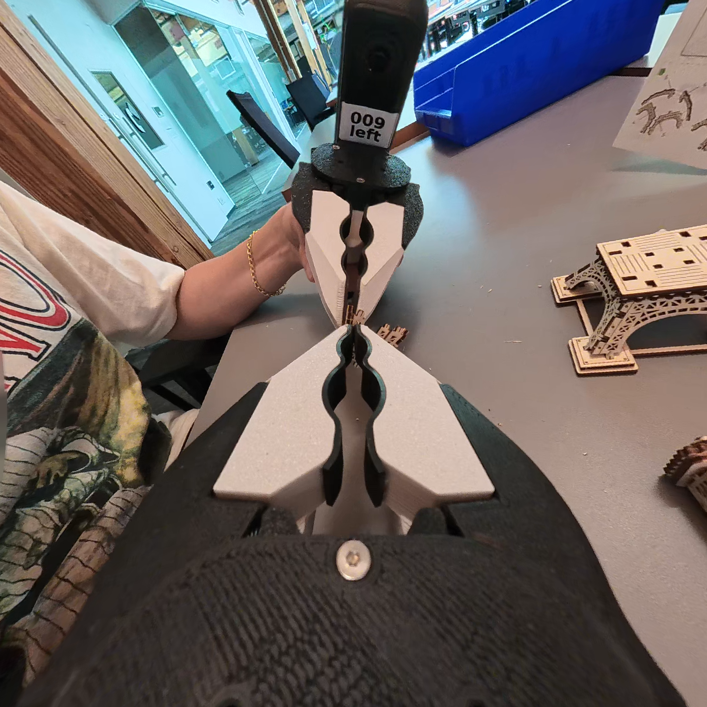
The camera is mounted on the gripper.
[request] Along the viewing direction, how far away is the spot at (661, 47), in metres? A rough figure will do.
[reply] 0.41 metres
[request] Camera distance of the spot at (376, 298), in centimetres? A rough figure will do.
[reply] 17 centimetres
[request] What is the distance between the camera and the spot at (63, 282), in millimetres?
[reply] 309 millimetres
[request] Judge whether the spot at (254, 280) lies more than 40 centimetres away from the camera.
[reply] no
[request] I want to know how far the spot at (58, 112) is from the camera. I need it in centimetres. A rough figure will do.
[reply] 59 centimetres
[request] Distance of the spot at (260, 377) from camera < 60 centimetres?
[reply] yes
